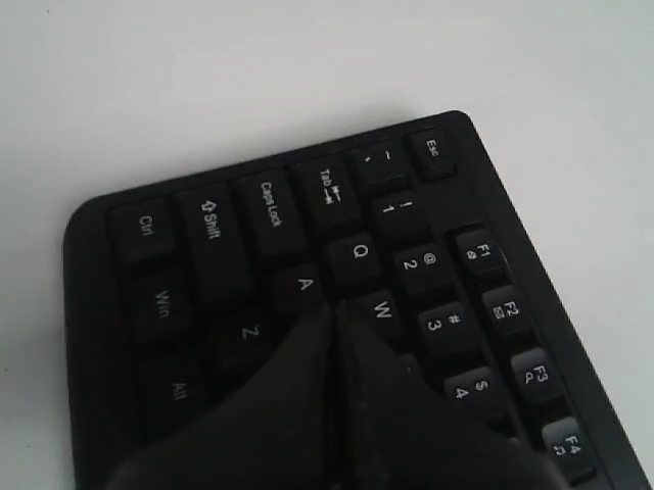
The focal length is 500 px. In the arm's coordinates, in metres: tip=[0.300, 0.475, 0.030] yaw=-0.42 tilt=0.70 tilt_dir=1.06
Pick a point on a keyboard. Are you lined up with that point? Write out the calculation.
Keyboard: at (191, 273)
Where the gripper would land, going straight down: (319, 374)
Gap right in the image ~ -0.040 m
Gap up in the image ~ 0.027 m
Image right, in the arm's axes = (cos(yaw), sin(yaw)) = (cos(-0.42), sin(-0.42)) = (0.913, -0.408)
Image up, in the arm's axes = (-sin(yaw), cos(yaw)) = (0.408, 0.913)
Move = gap right * image right + gap up * image up = -0.040 * (0.913, -0.408) + 0.027 * (0.408, 0.913) = (-0.026, 0.041) m
Target = tip + move = (0.300, 0.475) + (-0.026, 0.041) = (0.274, 0.516) m
Distance to move = sqrt((-0.026)**2 + 0.041**2) = 0.049 m
Lined up (within 0.02 m)? 0.049 >= 0.02, so no
